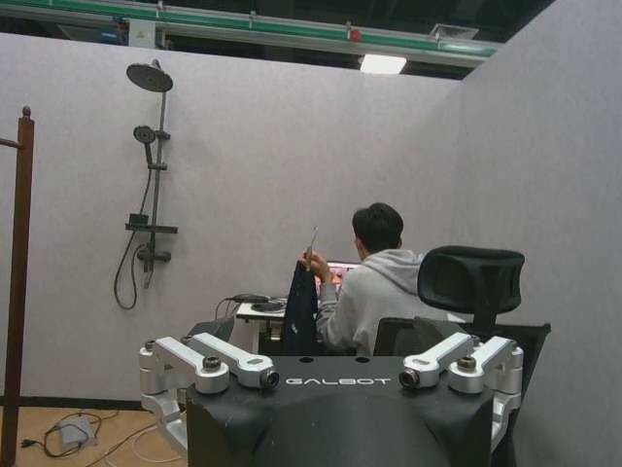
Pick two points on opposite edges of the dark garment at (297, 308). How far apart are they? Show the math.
True size ≈ 11.9 cm
Endpoints: (286, 308), (317, 309)
Size in pixels = √((317 − 286)² + (309 − 308)²) = 31 px
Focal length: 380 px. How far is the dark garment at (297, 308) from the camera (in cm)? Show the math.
Distance from the camera = focal length × true size ÷ size in pixels = 380 × 11.9 ÷ 31 = 145.9 cm
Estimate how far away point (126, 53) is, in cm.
230.3
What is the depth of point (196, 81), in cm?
233.8
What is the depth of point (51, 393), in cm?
230.2
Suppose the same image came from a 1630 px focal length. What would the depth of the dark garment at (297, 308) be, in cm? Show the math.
Distance from the camera = focal length × true size ÷ size in pixels = 1630 × 11.9 ÷ 31 = 625.7 cm
